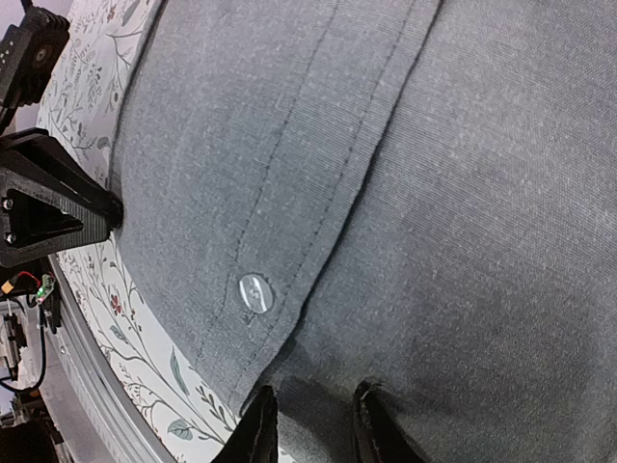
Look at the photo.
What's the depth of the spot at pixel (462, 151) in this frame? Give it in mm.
Roughly 70 mm.
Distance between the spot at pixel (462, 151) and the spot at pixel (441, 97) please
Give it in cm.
Roughly 1.4 cm.
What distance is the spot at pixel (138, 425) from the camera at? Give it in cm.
Roughly 19.9 cm.
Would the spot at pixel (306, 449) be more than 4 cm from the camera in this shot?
Yes.
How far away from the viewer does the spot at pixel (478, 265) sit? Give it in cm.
Roughly 7.0 cm.
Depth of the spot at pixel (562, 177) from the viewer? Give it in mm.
Roughly 58 mm.
